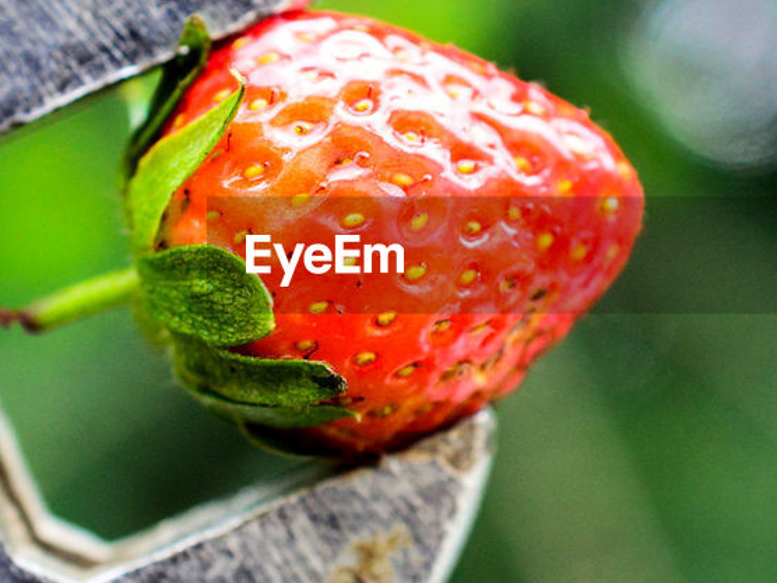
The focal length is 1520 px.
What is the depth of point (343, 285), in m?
0.077
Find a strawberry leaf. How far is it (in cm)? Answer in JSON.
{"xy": [253, 376], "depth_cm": 7.6}
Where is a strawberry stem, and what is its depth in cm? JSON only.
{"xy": [73, 301], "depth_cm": 8.3}
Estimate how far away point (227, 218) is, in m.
0.077
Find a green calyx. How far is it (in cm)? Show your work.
Position in the image: (196, 280)
Edges: (147, 101), (262, 445)
Apparent span = sqrt((262 - 147)^2 + (445 - 101)^2) = 363 px
Real span ≈ 1.8 cm
Distance from the camera = focal length * real span / apparent span = 1520 * 1.8 / 363 = 7.5 cm
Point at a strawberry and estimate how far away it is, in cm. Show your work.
Position in the image: (379, 189)
Edges: (3, 318), (636, 210)
Apparent span = sqrt((636 - 3)^2 + (318 - 210)^2) = 642 px
Real span ≈ 3.3 cm
Distance from the camera = focal length * real span / apparent span = 1520 * 3.3 / 642 = 7.8 cm
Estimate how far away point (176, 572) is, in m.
0.082
